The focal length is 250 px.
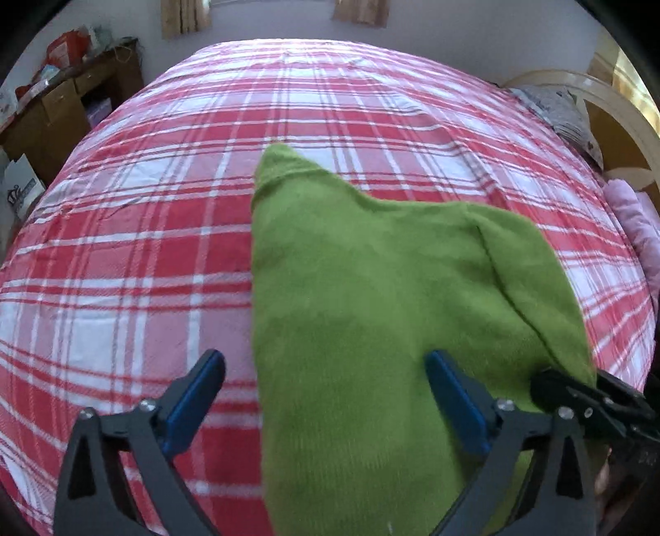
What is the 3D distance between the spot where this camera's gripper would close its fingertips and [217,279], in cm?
6.8

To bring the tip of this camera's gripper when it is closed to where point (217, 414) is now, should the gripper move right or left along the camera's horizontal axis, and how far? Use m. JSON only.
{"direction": "left", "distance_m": 0.049}

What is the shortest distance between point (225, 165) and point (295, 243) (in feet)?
0.420

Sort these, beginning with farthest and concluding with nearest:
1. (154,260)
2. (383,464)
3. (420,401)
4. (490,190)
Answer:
(490,190), (154,260), (420,401), (383,464)

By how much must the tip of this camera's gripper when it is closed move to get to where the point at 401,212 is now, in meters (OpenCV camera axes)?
(0.051, -0.079, 0.019)

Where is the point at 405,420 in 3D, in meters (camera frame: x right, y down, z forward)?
(0.032, 0.051, 0.081)

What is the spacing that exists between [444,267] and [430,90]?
1.747 feet

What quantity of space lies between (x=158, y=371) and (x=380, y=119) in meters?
0.346

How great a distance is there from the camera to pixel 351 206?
139mm

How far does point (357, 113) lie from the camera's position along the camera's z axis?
10.74 inches

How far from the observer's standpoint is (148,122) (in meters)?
0.235

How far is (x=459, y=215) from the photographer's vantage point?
14.4cm

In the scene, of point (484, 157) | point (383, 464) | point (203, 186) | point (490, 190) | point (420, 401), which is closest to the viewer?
point (383, 464)

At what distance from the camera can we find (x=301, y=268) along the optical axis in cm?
10.7

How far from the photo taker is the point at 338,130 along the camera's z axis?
234mm

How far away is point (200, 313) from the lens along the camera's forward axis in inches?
4.81

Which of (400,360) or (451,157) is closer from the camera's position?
(400,360)

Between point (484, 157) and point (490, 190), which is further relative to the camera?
point (484, 157)

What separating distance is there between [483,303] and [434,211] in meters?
0.067

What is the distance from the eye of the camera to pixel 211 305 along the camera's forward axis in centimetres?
12.6

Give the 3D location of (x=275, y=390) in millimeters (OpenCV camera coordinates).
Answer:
(-17, 40, 87)

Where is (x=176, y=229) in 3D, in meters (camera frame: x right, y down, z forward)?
(-0.097, -0.036, 0.147)

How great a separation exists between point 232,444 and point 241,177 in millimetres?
178

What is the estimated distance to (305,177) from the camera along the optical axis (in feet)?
0.454

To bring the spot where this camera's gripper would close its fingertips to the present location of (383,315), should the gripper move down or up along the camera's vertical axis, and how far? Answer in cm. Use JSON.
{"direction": "up", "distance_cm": 2.1}

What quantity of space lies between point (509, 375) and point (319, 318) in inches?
4.28

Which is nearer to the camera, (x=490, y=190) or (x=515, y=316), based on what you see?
(x=515, y=316)
